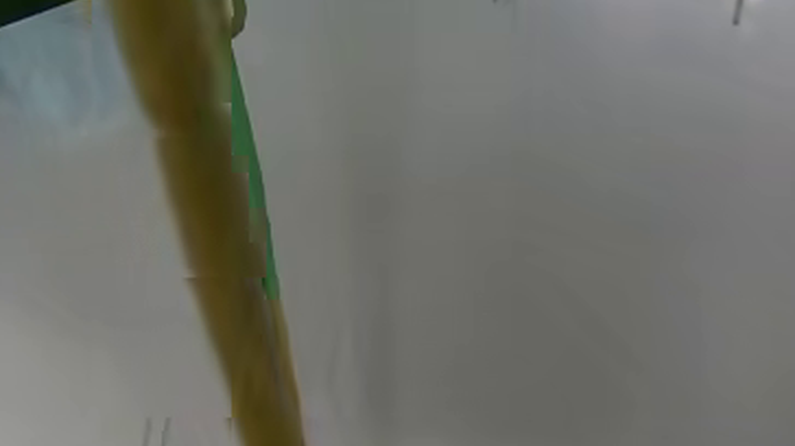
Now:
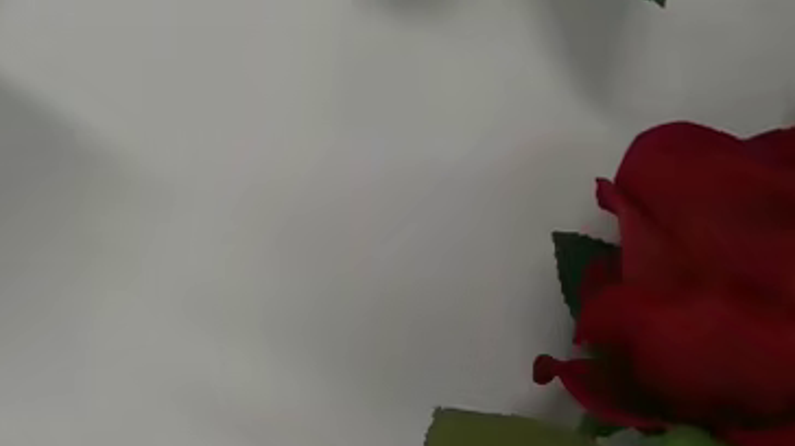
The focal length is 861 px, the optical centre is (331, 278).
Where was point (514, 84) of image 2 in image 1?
out of view
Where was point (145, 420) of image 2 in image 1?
out of view
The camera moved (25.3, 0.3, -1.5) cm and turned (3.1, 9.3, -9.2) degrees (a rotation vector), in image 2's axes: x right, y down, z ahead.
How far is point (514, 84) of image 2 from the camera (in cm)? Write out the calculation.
Match in image 1: out of view, so can't triangulate
Depth by eye ≈ 22.3 cm
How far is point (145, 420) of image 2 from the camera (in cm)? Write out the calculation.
Match in image 1: out of view, so can't triangulate
Depth by eye ≈ 21.4 cm
